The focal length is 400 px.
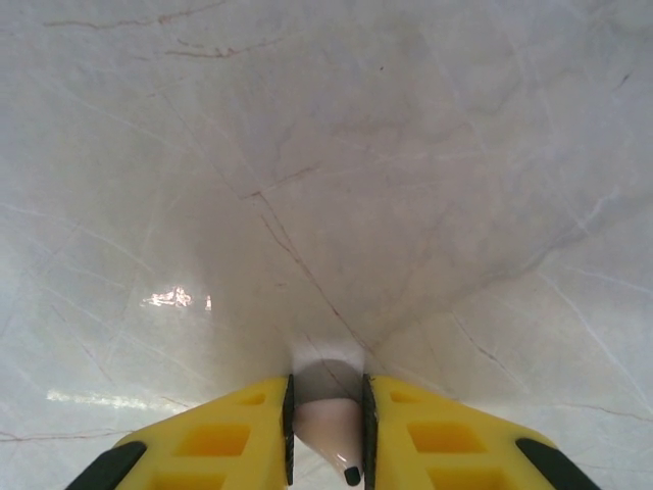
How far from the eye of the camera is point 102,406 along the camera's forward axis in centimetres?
9.6

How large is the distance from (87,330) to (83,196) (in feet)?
0.10

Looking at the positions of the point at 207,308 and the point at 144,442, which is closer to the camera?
the point at 144,442

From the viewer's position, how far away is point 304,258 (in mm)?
79

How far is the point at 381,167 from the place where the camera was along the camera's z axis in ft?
0.23

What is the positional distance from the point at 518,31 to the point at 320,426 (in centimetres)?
8.2

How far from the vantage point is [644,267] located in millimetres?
78

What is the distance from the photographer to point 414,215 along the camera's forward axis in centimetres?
7.5

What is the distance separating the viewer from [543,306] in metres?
0.08

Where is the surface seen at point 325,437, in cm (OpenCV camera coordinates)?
(0.1, 4.0, 8.4)

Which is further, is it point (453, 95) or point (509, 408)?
point (509, 408)

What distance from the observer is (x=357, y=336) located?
0.282 feet

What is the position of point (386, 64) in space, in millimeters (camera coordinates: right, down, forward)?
(10, -29, 64)

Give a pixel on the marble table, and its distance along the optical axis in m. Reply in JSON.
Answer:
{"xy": [408, 153], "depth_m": 0.070}

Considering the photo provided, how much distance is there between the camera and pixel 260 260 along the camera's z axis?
0.08 meters

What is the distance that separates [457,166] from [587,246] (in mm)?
31

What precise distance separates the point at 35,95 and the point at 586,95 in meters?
0.09
